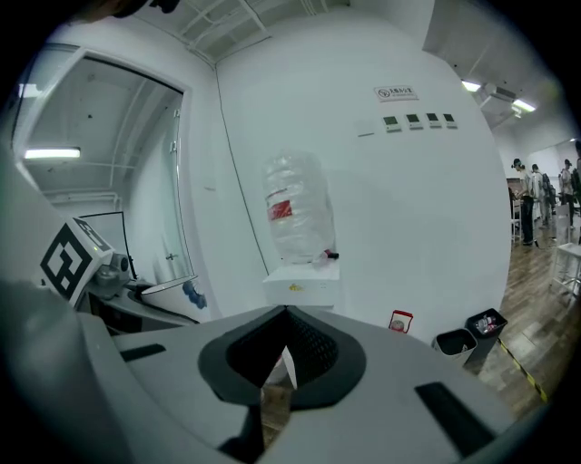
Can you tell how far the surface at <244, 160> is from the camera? approximately 30.2in
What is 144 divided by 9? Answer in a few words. It is 16.
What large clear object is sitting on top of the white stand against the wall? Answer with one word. Bottle
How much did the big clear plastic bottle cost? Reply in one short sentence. The photo can't tell me what the bottle cost.
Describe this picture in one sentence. A fisheye view from a gripper shows a white-walled room with a large clear bottle on a white stand, dark bins to the right, a glass-paned opening on the left, and figures in the background on a wood-look floor.
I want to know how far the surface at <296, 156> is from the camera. approximately 18.2in
